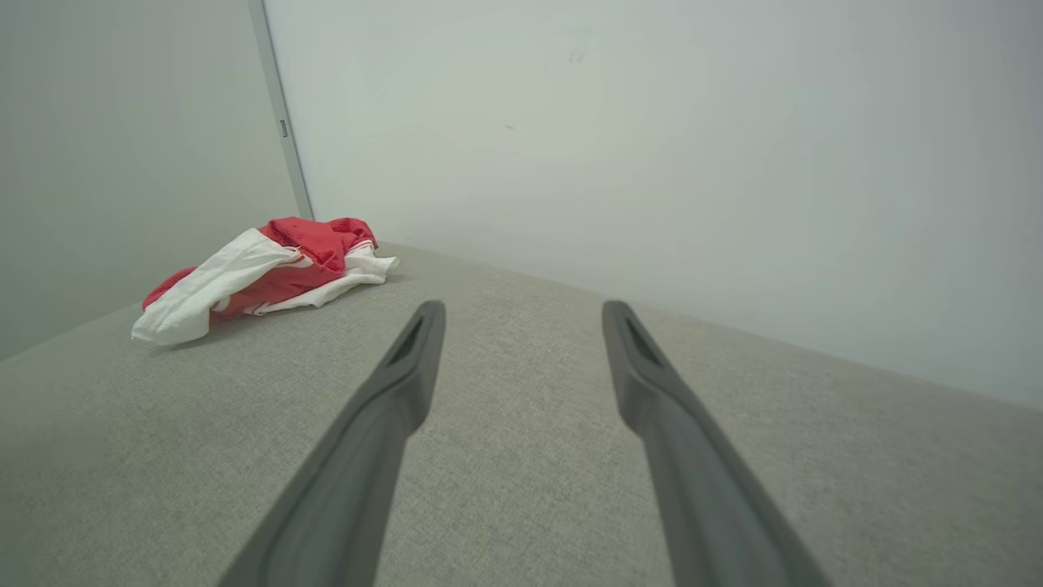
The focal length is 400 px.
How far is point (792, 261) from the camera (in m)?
0.48
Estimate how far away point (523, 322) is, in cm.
38.7
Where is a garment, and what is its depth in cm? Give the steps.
Pixel: (295, 262)
Opposite edges: (247, 230), (268, 312)
Span in pixels = sqrt((268 - 247)**2 + (312 - 230)**2) = 85 px
True span ~ 8.4 cm
Distance from the camera = focal length * true span / span in pixels = 400 * 8.4 / 85 = 39.5 cm
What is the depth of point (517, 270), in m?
0.73
